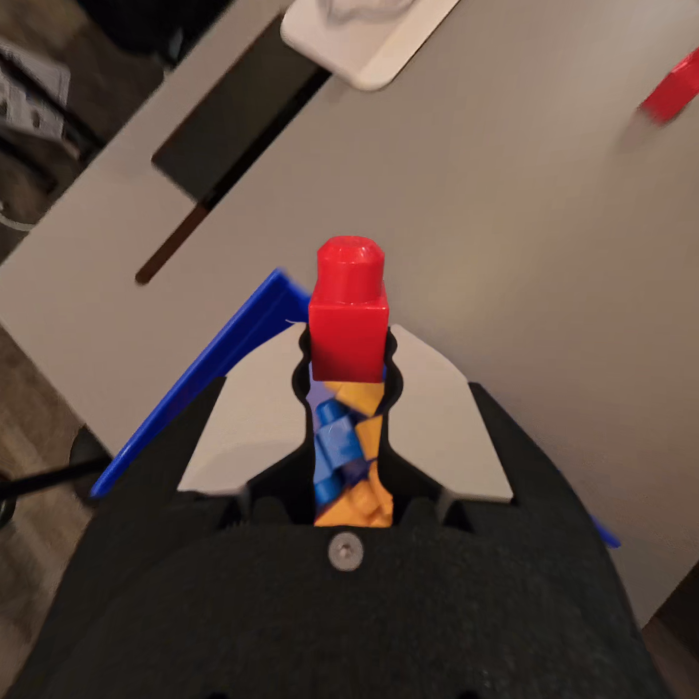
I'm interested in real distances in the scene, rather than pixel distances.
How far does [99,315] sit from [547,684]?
17.94 inches

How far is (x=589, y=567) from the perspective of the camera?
52 mm

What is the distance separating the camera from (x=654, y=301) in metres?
0.277

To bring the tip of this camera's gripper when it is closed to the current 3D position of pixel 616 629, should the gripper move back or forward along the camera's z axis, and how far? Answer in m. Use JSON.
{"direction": "back", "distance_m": 0.099}

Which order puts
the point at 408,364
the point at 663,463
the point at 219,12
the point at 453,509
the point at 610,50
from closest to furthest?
the point at 453,509 → the point at 408,364 → the point at 663,463 → the point at 610,50 → the point at 219,12

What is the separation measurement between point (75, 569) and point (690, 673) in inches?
20.93

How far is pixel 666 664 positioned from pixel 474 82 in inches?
25.07

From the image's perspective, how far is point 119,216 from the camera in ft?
1.185

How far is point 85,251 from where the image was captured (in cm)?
36.1

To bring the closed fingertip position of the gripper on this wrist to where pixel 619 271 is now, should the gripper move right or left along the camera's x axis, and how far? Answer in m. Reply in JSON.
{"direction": "right", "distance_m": 0.262}

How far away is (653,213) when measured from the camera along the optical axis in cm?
28.6

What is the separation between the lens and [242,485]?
6.2 cm

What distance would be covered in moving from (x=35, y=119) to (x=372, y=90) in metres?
1.509

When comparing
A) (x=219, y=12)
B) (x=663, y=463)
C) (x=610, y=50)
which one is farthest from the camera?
(x=219, y=12)

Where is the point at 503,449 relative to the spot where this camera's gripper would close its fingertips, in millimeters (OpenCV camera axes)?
(39, 34, -71)

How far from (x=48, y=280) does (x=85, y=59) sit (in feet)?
5.925

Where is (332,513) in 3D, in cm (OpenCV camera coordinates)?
(-1.5, 14.3, 25.5)

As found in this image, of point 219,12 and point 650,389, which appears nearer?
point 650,389

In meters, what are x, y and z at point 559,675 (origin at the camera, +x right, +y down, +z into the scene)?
(0.027, 0.042, 0.038)

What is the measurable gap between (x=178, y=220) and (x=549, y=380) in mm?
441

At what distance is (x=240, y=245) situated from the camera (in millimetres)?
336

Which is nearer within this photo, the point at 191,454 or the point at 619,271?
the point at 191,454

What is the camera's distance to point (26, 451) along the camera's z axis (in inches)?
46.19

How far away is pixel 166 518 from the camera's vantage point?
0.057 metres

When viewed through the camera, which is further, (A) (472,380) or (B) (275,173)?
(B) (275,173)

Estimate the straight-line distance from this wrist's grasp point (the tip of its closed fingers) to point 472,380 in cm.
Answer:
19.5

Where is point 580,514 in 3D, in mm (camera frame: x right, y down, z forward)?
(47, 33, 59)
